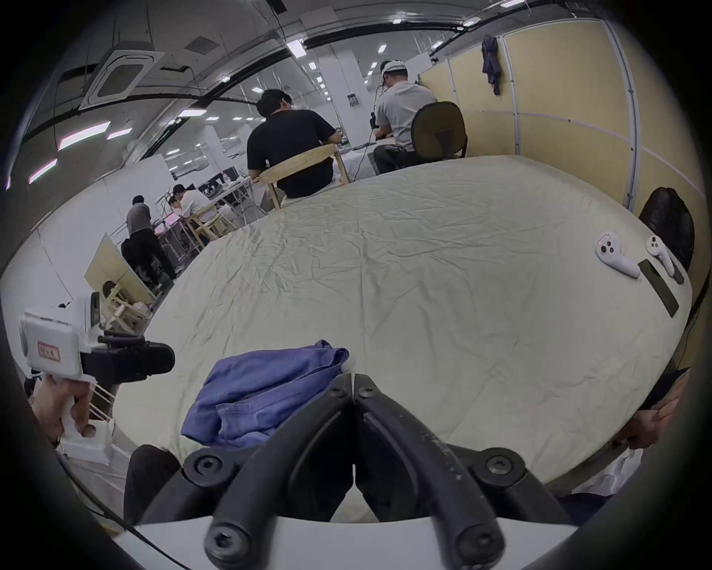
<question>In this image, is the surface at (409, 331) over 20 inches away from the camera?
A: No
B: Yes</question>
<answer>A</answer>
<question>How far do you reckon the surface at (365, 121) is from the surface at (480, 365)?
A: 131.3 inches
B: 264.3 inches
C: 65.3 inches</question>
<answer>B</answer>
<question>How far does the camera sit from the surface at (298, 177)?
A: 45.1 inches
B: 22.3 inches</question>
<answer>A</answer>
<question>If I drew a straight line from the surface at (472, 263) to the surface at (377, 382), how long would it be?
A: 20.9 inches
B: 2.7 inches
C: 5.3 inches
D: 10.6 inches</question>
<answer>D</answer>
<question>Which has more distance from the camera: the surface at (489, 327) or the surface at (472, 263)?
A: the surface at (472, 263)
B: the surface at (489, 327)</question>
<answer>A</answer>
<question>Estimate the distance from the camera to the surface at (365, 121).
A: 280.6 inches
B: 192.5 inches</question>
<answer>B</answer>
